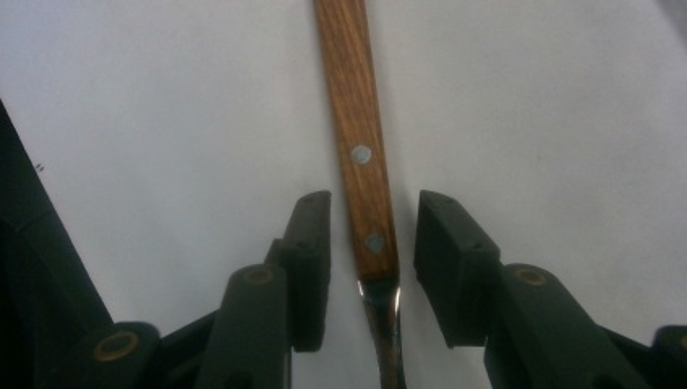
I need to know which is nearer the camera, the fork at column 357, row 136 or the spot at pixel column 237, row 284. Tell me briefly.
The spot at pixel column 237, row 284, I think.
So is the spot at pixel column 125, row 172 further from the camera than 9cm, would you say? True or false?
True
I want to know how far the spot at pixel column 102, row 122 is from the camera. Answer in a sentence.
That's 12.5cm.
how far away is the fork at column 357, row 136 from the spot at pixel column 102, row 122
Tell me briefly.
Approximately 9.2cm.
How far is it from the spot at pixel column 93, row 226 over to the spot at pixel column 295, row 36? Tell me briefly.
Close to 9.8cm.
How far is the spot at pixel column 237, row 284 located from the spot at pixel column 125, row 172? Tell me briefly.
Around 8.6cm, point to point.
